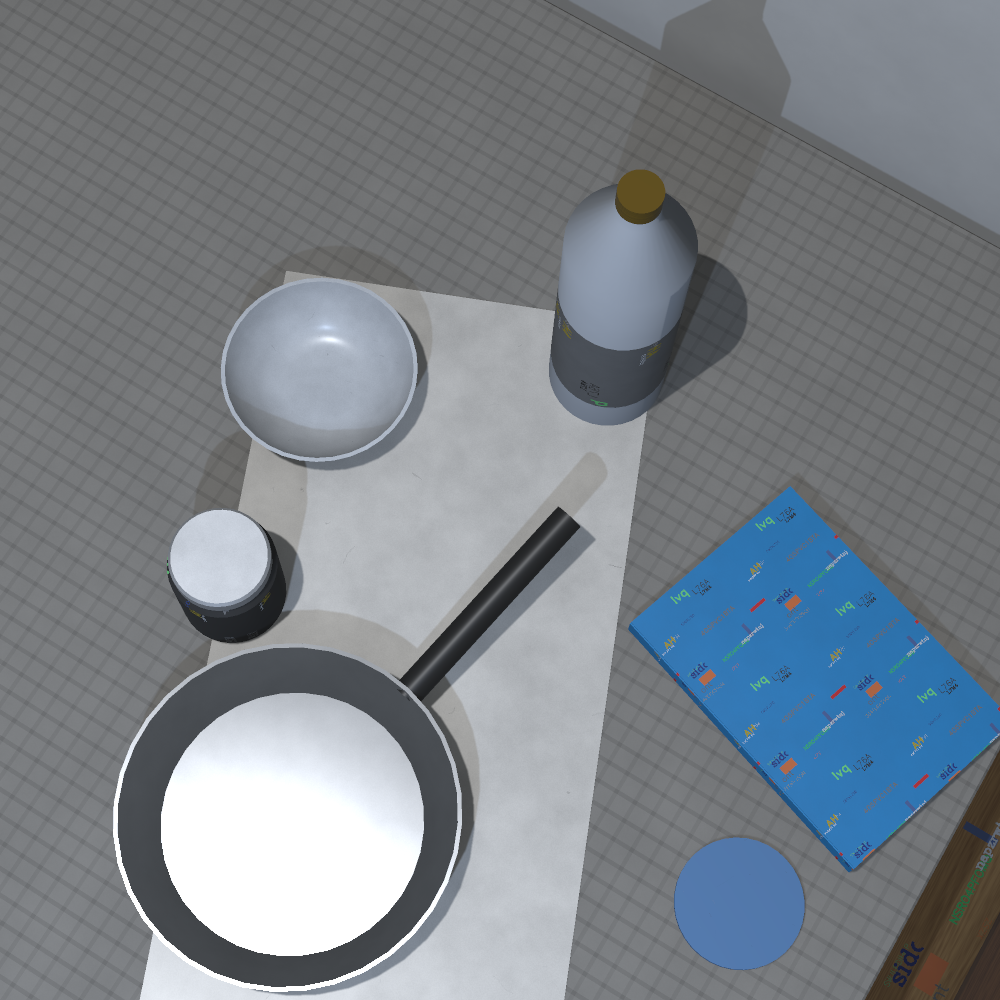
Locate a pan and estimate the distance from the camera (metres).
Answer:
[301, 802], 1.460 metres

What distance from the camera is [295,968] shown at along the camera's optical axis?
1.409 meters

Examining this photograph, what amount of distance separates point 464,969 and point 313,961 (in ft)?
0.345

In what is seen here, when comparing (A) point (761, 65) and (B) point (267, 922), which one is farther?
(A) point (761, 65)

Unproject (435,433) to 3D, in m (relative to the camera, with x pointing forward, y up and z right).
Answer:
(1.549, 0.050, -0.049)

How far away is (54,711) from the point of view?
1.481 meters

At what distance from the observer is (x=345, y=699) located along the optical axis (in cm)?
148.0

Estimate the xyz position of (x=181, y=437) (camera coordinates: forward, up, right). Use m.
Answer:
(1.545, 0.047, -0.239)

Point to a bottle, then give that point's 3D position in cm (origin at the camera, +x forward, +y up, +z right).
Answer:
(620, 299), at (132.8, 12.9, 7.8)

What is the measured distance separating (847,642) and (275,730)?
41.7 cm

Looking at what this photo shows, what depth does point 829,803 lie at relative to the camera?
145.3 cm

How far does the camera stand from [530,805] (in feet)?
4.813

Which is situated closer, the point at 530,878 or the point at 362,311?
the point at 530,878

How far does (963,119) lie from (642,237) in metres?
0.353

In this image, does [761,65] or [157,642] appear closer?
[157,642]

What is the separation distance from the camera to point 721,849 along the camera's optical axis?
4.781 feet

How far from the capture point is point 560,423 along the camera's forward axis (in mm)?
1553

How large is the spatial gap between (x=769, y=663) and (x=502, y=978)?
293 mm

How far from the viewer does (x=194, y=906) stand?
1.438 meters
